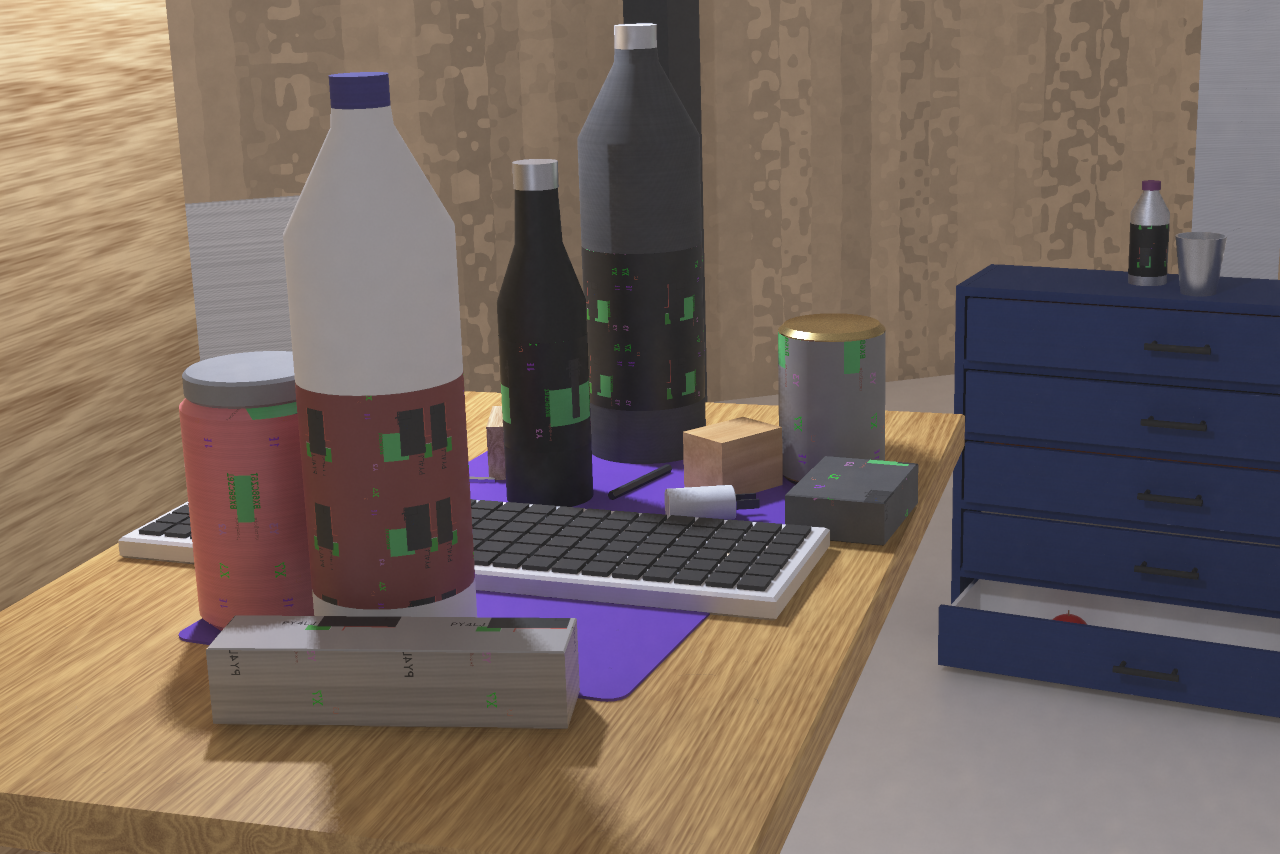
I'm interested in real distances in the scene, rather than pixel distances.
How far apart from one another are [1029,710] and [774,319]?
6.823 ft

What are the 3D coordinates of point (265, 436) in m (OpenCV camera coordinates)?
(-0.203, 0.005, 0.993)

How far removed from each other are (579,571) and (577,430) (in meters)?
0.173

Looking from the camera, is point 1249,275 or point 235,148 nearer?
point 1249,275

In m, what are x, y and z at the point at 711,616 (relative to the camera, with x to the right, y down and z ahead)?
(0.041, 0.108, 1.042)

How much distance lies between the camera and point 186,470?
1.022m

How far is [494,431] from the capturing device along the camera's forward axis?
4.255 feet

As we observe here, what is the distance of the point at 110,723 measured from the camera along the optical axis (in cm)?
92.5

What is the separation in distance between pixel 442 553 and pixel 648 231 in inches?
15.91

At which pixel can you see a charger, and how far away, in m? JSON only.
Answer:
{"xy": [708, 502], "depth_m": 1.191}

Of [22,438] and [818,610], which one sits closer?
[818,610]

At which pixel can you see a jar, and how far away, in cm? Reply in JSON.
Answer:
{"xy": [245, 487], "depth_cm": 99.9}

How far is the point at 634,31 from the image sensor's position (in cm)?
128.0

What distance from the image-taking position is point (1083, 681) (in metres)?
2.951

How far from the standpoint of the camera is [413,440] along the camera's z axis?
0.933 m

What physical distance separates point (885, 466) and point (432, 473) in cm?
38.0

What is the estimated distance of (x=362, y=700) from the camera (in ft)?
2.965

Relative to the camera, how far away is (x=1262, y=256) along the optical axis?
389.3cm
